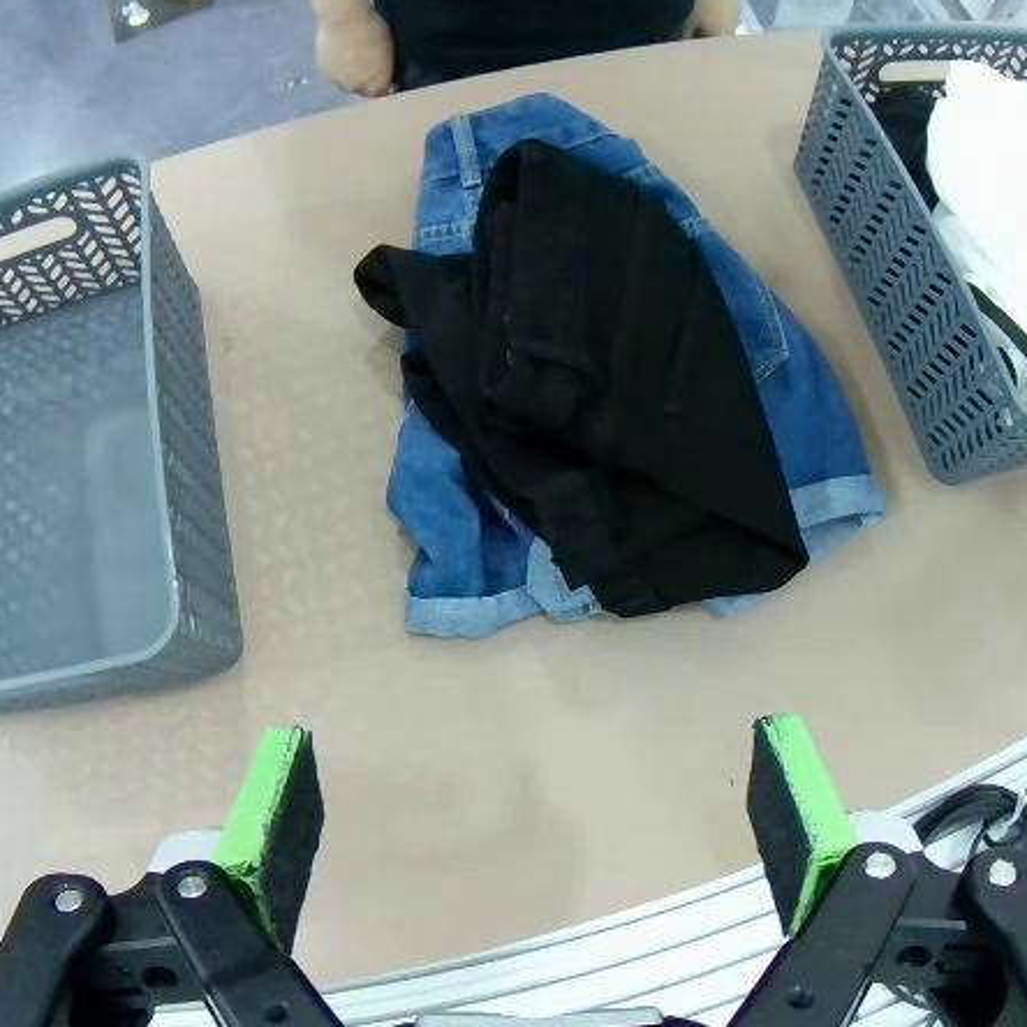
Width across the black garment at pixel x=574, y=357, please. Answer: 16.9 centimetres
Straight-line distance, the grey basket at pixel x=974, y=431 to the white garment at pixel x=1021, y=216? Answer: 13.4 centimetres
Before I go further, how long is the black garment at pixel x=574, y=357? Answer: 26.7 centimetres
